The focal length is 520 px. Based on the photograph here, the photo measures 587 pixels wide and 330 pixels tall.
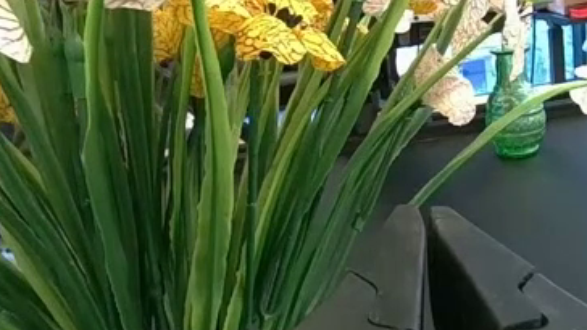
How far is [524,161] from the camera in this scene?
0.590 m

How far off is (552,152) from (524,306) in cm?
61.0

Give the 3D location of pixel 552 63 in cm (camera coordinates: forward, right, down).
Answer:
(265.4, 141.3, -55.3)

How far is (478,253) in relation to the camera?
0.078 metres

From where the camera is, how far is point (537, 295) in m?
0.065

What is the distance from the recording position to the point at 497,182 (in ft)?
1.803

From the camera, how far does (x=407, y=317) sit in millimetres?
62

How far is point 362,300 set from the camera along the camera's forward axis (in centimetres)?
6.7

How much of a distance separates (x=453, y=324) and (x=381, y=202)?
48.9 cm

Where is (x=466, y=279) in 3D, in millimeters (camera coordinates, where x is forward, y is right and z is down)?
(72, 25, 16)

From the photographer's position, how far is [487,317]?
0.208ft

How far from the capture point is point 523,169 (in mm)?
566

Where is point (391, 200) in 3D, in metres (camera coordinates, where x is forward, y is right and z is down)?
(0.562, 0.107, 0.039)

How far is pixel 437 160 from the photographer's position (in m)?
0.638
